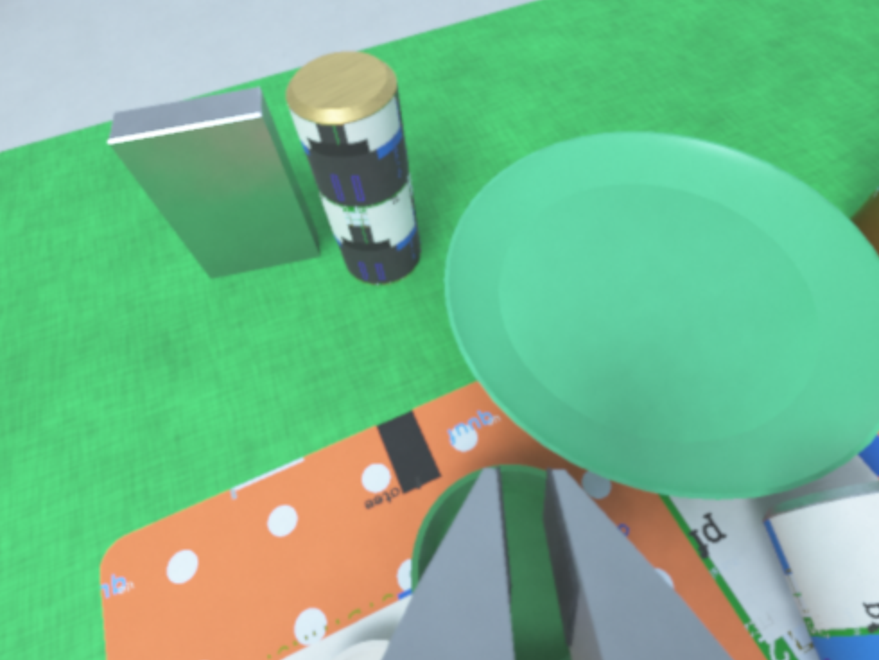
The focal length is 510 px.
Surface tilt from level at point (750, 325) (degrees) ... 0°
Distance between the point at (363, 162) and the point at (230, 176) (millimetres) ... 87 millimetres
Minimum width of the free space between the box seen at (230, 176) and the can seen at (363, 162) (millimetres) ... 18 millimetres
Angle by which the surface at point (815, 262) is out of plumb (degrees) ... 63°
